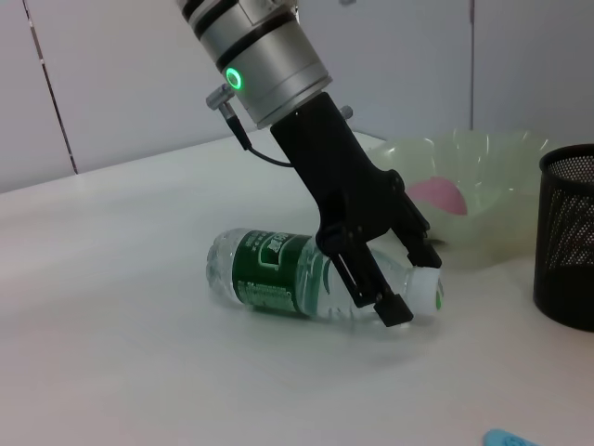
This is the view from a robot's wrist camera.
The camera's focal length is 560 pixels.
Operator: What distance separates pixel [547, 378] from the camera? [inches] Roughly is fine. Answer in JSON.
Robot: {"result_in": 13}
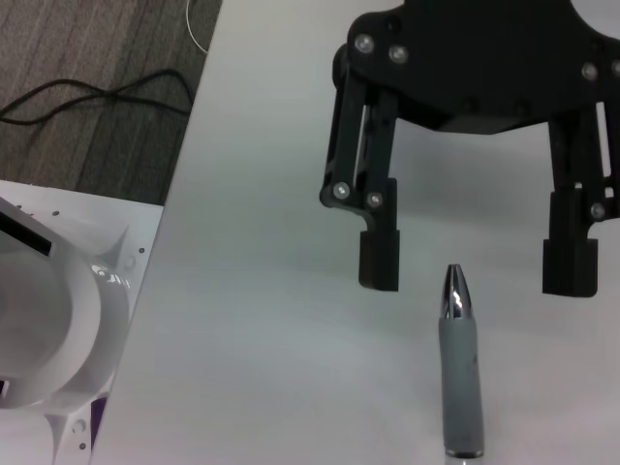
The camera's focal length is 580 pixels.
Operator: What distance separates pixel [341, 138] from the camera? [inches] Roughly is fine. Answer in JSON.
Robot: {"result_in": 6}
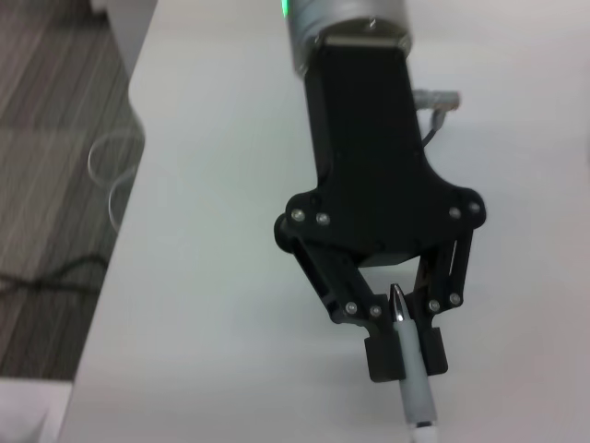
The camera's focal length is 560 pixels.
Operator: What distance separates the pen barrel at [411, 370] from the camera? [inches] Roughly is fine. Answer in JSON.
Robot: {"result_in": 7}
